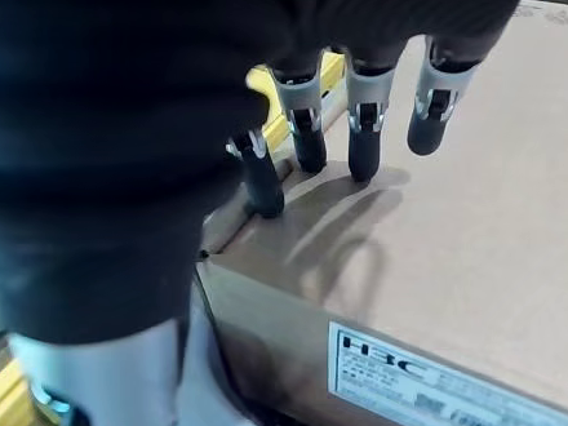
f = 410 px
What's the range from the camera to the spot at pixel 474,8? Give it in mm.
Around 82 millimetres.
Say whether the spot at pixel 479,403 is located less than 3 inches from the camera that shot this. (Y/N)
N.
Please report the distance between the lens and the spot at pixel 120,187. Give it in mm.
Around 55 millimetres.
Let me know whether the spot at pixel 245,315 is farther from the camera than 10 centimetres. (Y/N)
Y.
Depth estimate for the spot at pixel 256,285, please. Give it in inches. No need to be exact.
Around 6 inches.
